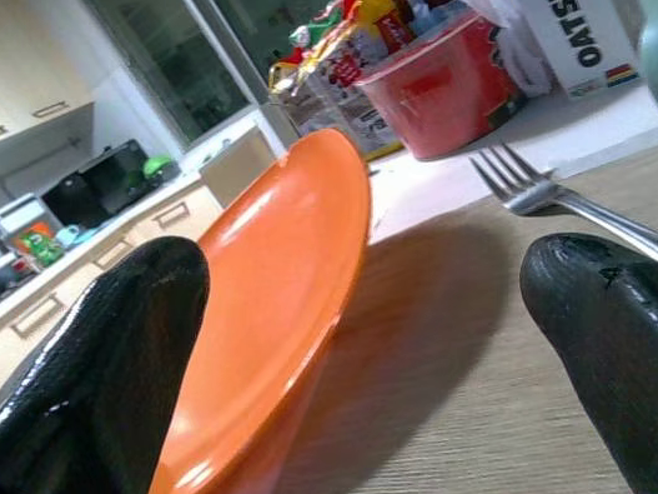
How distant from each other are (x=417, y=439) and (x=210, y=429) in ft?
0.308

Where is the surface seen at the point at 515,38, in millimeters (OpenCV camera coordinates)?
(127, -143, 335)

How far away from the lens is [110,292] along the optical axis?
0.239ft

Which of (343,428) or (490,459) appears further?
(343,428)

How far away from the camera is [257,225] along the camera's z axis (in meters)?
0.320

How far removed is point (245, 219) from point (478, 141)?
18.4 centimetres

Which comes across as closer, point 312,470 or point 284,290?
point 312,470

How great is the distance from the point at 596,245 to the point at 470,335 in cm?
11.0

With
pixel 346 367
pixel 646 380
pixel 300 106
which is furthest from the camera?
pixel 300 106

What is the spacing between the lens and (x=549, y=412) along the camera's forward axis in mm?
143

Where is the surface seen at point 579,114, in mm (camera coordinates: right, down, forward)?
(159, -84, 312)

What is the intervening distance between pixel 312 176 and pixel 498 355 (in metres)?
0.161

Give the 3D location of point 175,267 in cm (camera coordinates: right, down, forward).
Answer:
(-2.6, 0.3, 8.4)

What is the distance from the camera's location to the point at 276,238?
0.294 m

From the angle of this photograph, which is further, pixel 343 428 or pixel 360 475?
pixel 343 428

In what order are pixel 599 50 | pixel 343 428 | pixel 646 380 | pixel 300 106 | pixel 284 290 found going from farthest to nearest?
pixel 300 106 > pixel 599 50 > pixel 284 290 > pixel 343 428 > pixel 646 380

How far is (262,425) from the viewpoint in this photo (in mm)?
180

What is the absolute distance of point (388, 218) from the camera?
0.347m

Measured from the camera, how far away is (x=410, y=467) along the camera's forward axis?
0.154m

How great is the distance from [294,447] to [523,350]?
3.55 inches

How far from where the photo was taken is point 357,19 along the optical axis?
0.451 m

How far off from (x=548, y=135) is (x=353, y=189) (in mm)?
153

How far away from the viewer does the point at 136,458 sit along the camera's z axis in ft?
0.235
